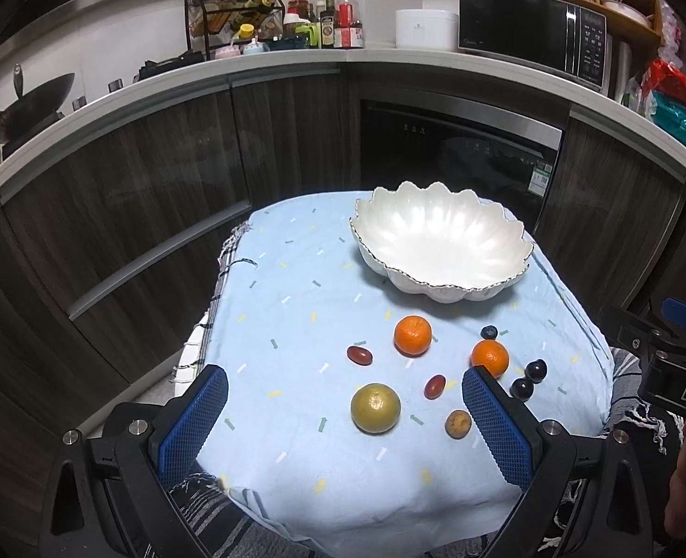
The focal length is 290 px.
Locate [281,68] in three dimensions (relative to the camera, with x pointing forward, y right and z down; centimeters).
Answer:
(56.9, -15.7, -53.9)

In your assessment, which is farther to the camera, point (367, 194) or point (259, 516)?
point (367, 194)

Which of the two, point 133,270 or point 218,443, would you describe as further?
point 133,270

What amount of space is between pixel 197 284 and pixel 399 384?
0.64 metres

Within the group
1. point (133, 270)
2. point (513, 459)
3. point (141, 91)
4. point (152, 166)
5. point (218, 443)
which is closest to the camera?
point (513, 459)

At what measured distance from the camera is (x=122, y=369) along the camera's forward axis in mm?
612

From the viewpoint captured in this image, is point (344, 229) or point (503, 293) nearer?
point (503, 293)

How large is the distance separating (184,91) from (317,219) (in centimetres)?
42.3

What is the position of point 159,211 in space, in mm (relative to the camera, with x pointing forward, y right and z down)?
(551, -428, -159)

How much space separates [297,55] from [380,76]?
24.4 centimetres

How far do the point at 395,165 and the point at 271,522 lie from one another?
2.874 feet

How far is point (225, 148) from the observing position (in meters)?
0.60

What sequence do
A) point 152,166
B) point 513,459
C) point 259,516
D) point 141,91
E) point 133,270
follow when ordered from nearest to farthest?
point 513,459 → point 259,516 → point 141,91 → point 152,166 → point 133,270

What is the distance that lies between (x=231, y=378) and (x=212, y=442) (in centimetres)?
8.0

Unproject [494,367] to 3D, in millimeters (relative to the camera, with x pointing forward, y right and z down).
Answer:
(263, 162, 94)

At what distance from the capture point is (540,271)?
40.5cm

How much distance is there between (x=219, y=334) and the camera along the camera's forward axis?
1.107 feet

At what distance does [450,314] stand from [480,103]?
0.52 metres

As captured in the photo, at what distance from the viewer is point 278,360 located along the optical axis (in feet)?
1.03

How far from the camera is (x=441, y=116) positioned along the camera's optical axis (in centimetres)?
61.3

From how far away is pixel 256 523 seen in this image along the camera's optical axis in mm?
169

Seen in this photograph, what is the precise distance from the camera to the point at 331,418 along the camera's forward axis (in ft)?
0.86

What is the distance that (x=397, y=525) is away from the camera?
0.591 ft
